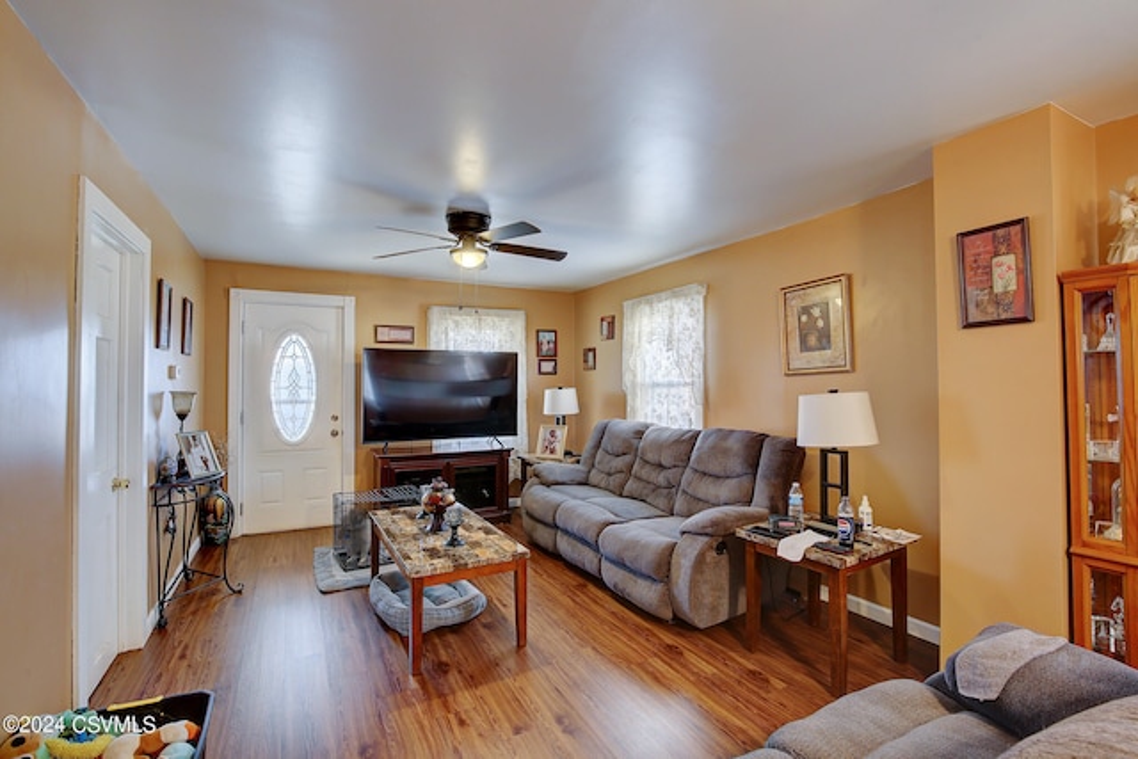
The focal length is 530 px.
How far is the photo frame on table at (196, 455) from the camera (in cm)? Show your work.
Edges: (192, 431), (206, 477)
Actual span: about 31.6 cm
Span in the image = sqrt((206 - 192)^2 + (477 - 431)^2) = 48 px
Depth = focal length * actual span / span in the image = 530 * 31.6 / 48 = 348.9 cm
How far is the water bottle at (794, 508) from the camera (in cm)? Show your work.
Edges: (797, 480), (797, 529)
Actual span: about 25.8 cm
Span in the image = 529 - 480 = 49 px
Depth = focal length * actual span / span in the image = 530 * 25.8 / 49 = 279.1 cm
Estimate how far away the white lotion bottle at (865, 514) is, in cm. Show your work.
Edges: (864, 494), (866, 530)
Actual span: about 18.0 cm
Span in the image = sqrt((866 - 864)^2 + (530 - 494)^2) = 36 px
Depth = focal length * actual span / span in the image = 530 * 18.0 / 36 = 265.0 cm
